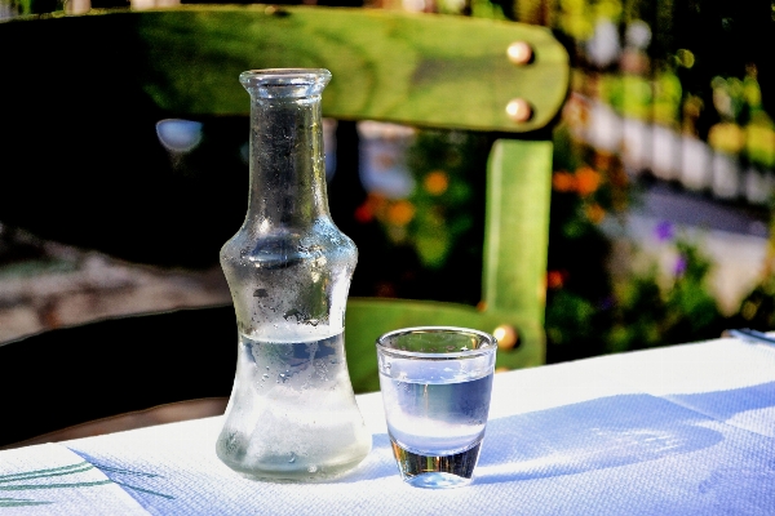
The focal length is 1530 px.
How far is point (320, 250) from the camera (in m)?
0.614
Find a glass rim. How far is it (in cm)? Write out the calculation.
Position in the image: (442, 355)
Opposite edges: (376, 343), (496, 343)
Size in the image = 496 - 376 = 120 px
Physical size ≈ 4.8 cm
Depth = focal length * physical size / size in the image = 1530 * 4.8 / 120 = 61.2 cm
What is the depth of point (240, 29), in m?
0.890
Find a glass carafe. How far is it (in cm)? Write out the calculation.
Position in the image: (289, 298)
Opposite edges: (286, 70), (293, 476)
Size in the image = sqrt((293 - 286)^2 + (476 - 70)^2) = 406 px
Physical size ≈ 16.3 cm
Depth = focal length * physical size / size in the image = 1530 * 16.3 / 406 = 61.4 cm
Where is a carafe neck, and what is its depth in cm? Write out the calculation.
Position in the image: (286, 150)
Opposite edges: (286, 71), (286, 226)
Size in the image = 226 - 71 = 155 px
Physical size ≈ 6.2 cm
Depth = focal length * physical size / size in the image = 1530 * 6.2 / 155 = 61.2 cm
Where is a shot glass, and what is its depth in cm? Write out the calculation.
Position in the image: (437, 400)
Opposite edges: (435, 327), (437, 488)
Size in the image = sqrt((437 - 435)^2 + (488 - 327)^2) = 161 px
Physical size ≈ 6.3 cm
Depth = focal length * physical size / size in the image = 1530 * 6.3 / 161 = 59.9 cm
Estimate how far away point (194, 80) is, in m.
0.887
